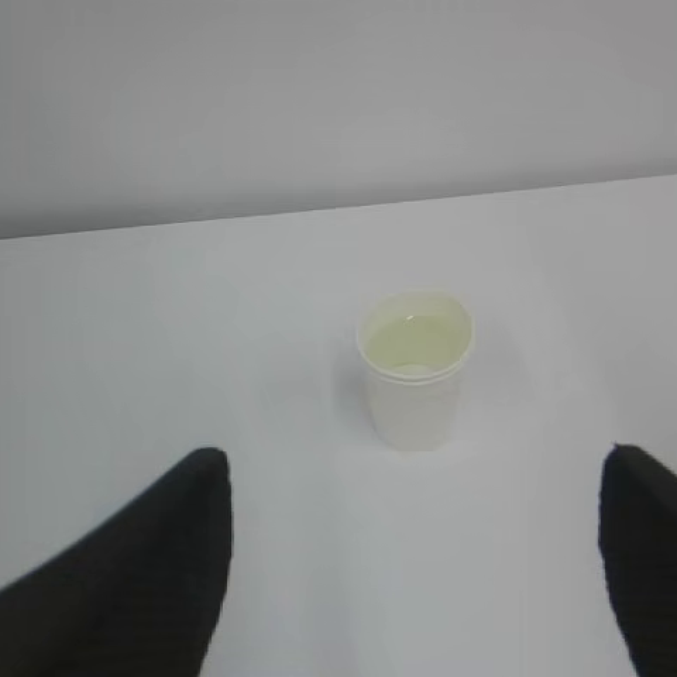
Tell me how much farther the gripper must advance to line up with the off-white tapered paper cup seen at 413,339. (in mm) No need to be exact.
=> 306mm or so.
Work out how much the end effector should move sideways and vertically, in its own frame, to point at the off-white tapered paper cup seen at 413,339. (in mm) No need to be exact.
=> Move the gripper 2mm right and 96mm down.
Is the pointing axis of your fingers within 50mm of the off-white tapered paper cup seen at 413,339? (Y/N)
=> N
